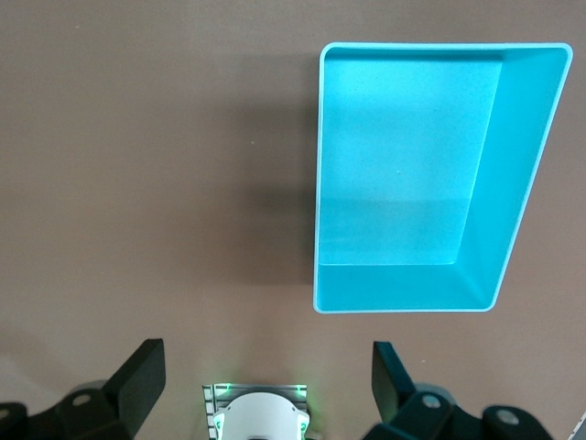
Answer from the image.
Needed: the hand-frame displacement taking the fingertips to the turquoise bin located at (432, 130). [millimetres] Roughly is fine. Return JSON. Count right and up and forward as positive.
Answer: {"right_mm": 194, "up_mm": 143, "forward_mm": 316}
